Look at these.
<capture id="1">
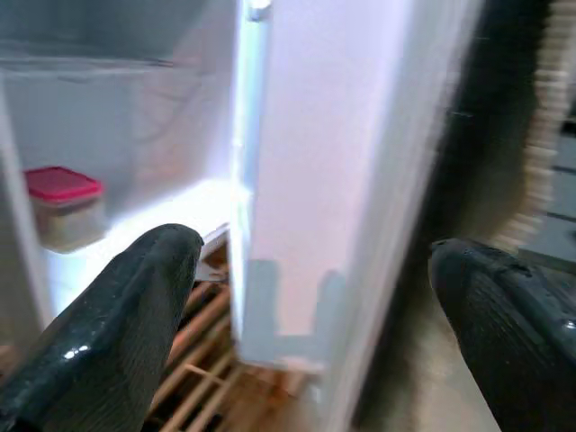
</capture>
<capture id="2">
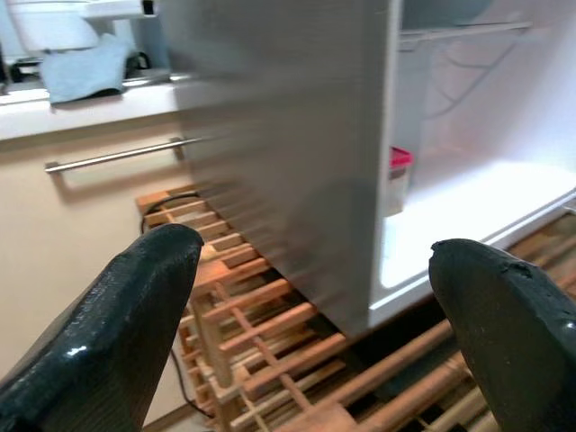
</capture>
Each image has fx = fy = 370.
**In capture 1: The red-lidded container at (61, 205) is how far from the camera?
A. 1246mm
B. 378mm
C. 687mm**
B. 378mm

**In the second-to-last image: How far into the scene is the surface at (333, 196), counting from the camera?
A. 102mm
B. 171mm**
B. 171mm

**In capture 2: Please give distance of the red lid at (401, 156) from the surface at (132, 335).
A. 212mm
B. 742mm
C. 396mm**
C. 396mm

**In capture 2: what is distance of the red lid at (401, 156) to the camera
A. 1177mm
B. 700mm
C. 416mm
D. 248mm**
C. 416mm

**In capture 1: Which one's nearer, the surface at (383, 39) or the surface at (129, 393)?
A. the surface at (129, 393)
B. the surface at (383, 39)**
A. the surface at (129, 393)

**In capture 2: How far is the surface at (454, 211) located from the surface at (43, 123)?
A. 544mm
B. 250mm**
A. 544mm

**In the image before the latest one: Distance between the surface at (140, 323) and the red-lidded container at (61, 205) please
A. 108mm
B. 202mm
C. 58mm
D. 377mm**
D. 377mm

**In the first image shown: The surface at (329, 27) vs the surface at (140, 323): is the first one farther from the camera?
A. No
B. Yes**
B. Yes

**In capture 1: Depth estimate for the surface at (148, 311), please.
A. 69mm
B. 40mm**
A. 69mm

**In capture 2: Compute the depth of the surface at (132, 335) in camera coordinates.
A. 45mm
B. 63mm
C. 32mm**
B. 63mm

